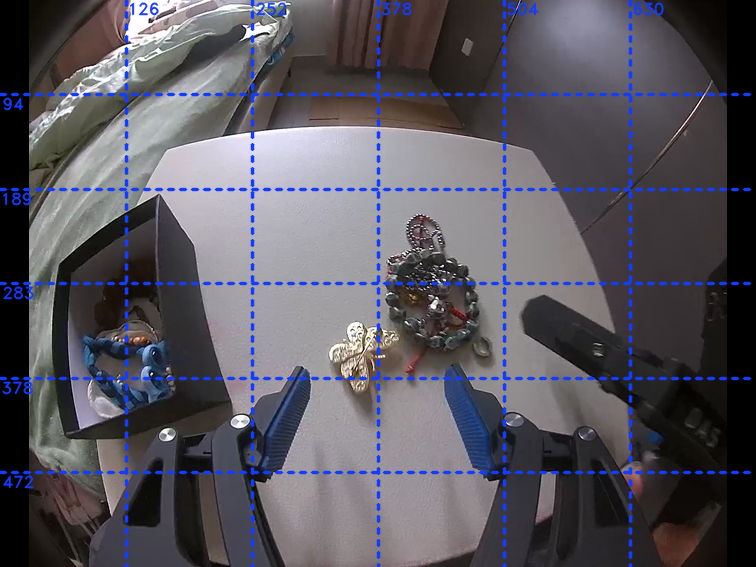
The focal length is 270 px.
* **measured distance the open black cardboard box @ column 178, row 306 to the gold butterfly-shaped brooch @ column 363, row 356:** 0.104 meters
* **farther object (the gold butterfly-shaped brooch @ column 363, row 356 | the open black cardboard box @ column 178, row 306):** the gold butterfly-shaped brooch
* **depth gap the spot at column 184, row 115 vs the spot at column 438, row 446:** 0.104 meters
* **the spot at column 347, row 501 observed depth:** 0.116 meters
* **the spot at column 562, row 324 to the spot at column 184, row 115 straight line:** 0.473 meters
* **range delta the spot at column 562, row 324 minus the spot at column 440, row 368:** -0.068 meters
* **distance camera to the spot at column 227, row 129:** 0.388 meters
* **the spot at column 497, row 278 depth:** 0.185 meters
